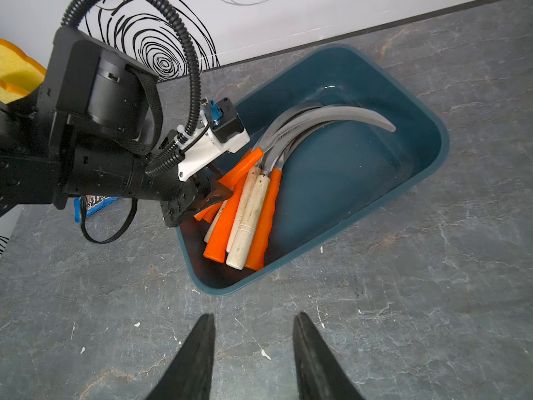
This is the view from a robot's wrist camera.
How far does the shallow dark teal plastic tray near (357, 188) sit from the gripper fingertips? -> 11.2 in.
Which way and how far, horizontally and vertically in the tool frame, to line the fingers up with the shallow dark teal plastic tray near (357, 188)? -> Right: 5.8 in and down: 2.1 in.
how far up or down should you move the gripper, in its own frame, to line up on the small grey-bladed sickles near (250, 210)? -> Down: 2.7 in.
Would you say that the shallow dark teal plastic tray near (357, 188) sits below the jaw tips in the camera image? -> No.
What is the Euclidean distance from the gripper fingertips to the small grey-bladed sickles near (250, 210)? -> 8.7 in.
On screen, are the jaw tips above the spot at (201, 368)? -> Yes.
